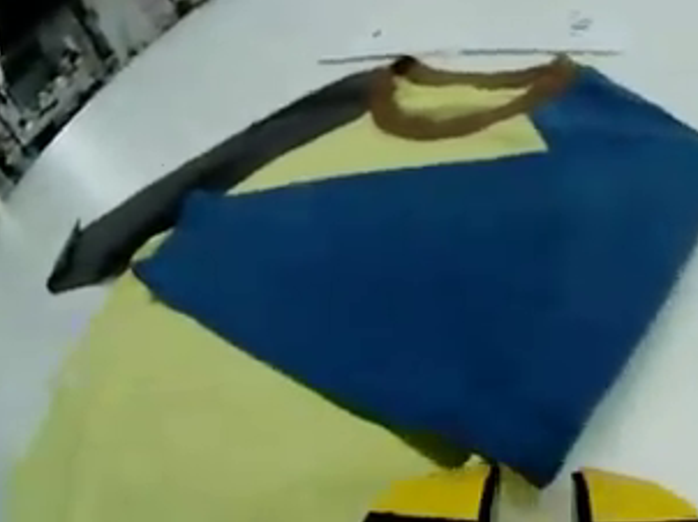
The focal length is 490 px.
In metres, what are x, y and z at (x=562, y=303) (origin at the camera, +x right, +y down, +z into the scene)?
(0.071, 0.015, 0.152)

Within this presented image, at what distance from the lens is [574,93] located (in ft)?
0.727

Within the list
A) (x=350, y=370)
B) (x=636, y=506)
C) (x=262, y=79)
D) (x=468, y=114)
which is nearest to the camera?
(x=636, y=506)

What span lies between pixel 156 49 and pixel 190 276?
146.1cm

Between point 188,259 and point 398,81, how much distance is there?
180 mm

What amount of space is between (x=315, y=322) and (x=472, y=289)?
2.80 inches

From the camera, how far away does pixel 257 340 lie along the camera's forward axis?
0.225 meters

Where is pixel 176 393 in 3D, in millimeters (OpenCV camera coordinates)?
(-93, 66, 239)

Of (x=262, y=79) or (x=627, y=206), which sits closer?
(x=627, y=206)

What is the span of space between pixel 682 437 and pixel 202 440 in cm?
19.3

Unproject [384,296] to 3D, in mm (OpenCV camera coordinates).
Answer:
(14, 14, 199)

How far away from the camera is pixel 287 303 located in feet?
0.749

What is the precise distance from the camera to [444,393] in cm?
15.6

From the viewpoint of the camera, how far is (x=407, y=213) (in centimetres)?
22.5

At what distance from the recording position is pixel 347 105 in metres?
0.336

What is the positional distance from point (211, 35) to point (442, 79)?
0.840m

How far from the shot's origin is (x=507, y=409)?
13.9cm

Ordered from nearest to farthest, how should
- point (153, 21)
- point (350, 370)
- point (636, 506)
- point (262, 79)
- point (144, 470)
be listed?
point (636, 506)
point (350, 370)
point (144, 470)
point (262, 79)
point (153, 21)

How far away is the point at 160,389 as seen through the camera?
0.817ft

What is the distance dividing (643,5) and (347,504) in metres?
0.346

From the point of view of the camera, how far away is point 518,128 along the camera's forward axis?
227 mm
